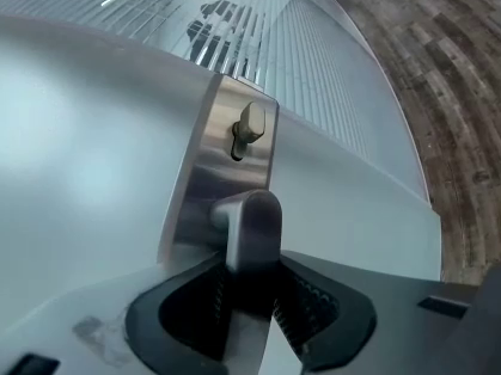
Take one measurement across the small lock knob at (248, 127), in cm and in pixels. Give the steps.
Actual size ≈ 4.1 cm
Edges: (232, 154), (262, 107)
Size in pixels = √((262 − 232)² + (154 − 107)²) = 56 px
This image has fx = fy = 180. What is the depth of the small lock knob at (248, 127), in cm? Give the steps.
Distance = focal length × actual size / size in pixels = 180 × 4.1 / 56 = 13.2 cm
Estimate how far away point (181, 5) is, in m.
0.288
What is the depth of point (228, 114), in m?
0.132
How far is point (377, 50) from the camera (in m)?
1.073
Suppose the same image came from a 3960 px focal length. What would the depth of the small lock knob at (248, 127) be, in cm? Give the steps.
Distance = focal length × actual size / size in pixels = 3960 × 4.1 / 56 = 289.9 cm
